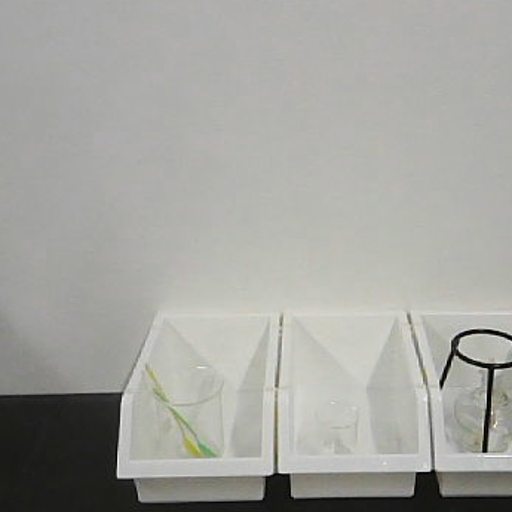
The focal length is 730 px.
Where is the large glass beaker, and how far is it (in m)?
(181, 401), 0.919 m
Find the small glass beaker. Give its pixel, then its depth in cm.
(339, 417), 88.0 cm
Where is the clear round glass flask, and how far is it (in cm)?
(466, 434), 83.9 cm
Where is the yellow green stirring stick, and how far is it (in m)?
(189, 438), 0.840 m
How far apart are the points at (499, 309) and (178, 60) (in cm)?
47.8
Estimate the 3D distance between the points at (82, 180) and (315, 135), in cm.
27.2
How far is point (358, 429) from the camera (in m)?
0.868
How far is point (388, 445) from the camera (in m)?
0.851
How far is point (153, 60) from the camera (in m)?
0.787
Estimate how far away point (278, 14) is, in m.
0.770
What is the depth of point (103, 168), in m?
0.830
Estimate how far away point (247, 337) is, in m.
0.911
